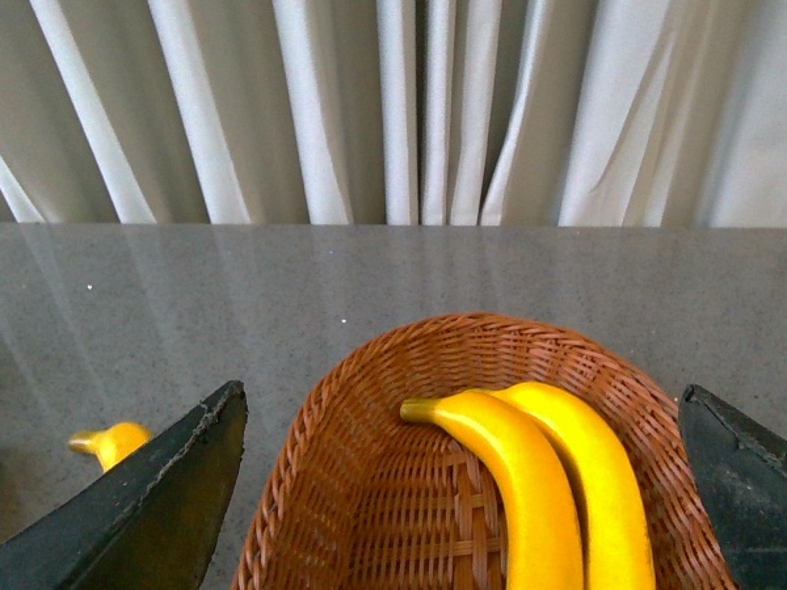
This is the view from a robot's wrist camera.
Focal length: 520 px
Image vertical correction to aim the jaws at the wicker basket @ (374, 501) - down
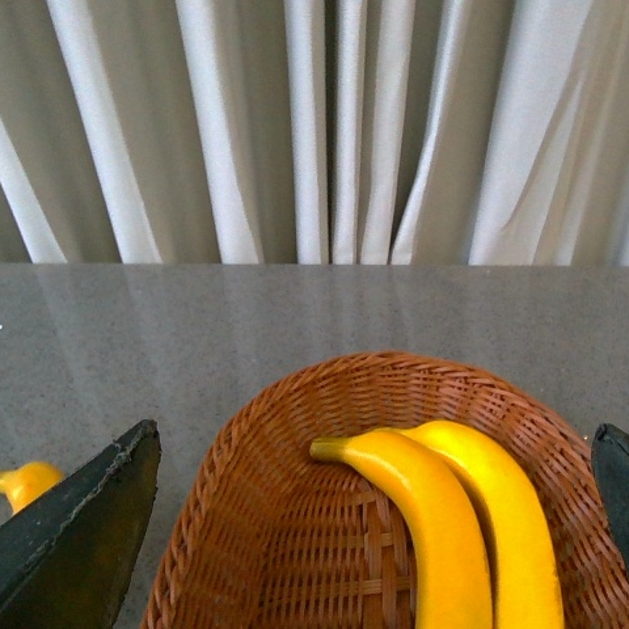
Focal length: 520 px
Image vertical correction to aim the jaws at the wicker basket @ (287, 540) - down
